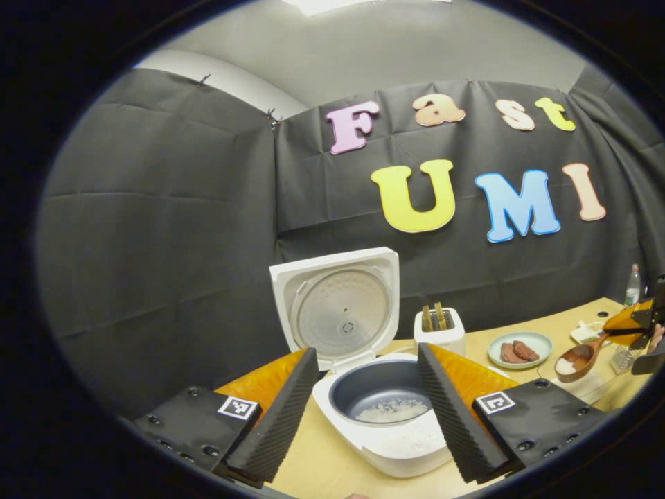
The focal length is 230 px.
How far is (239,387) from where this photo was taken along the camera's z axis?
0.084m

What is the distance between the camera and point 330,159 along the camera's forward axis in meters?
0.986

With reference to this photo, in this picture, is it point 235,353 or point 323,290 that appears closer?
point 323,290

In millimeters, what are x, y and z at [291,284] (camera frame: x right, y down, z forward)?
(-66, 63, 347)

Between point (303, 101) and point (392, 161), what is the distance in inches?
105.48

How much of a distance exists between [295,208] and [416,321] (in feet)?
2.582

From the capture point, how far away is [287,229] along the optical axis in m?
1.057

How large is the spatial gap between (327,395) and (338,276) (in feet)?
0.859

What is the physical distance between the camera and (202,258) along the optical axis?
0.723 metres

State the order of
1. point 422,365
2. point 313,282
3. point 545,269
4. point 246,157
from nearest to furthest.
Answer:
point 422,365, point 313,282, point 545,269, point 246,157

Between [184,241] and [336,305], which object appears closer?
[336,305]

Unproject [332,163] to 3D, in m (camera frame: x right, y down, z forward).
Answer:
(-0.011, -0.461, 0.980)

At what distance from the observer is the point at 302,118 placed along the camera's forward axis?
108.9 centimetres

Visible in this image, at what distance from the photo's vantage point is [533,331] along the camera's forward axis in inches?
18.42

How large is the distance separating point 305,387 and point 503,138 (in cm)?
109.2

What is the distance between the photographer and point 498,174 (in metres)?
0.645

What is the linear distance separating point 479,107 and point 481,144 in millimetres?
256

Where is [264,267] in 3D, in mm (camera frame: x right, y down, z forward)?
(-312, 89, 969)

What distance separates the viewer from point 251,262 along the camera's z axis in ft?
3.006

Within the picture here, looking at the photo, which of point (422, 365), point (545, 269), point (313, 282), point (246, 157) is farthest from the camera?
point (246, 157)

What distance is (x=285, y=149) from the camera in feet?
3.697

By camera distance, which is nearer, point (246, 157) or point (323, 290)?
point (323, 290)

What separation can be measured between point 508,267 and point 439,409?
0.835 metres
